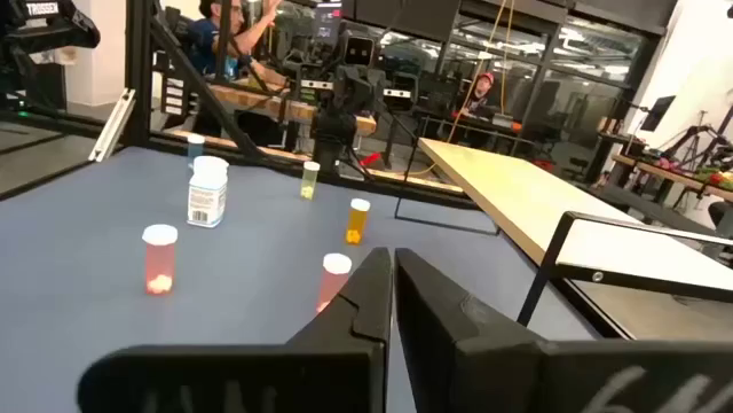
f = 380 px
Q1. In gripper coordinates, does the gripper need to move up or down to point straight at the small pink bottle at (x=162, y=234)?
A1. For pointing at the small pink bottle at (x=162, y=234), the required vertical shift in the end effector's frame is down.

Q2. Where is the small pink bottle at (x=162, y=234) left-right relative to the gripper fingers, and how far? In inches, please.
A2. Roughly 7.5 inches to the left for the small pink bottle at (x=162, y=234).

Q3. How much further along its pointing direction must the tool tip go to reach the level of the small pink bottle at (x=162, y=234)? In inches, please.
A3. Roughly 8.0 inches ahead of the tips.

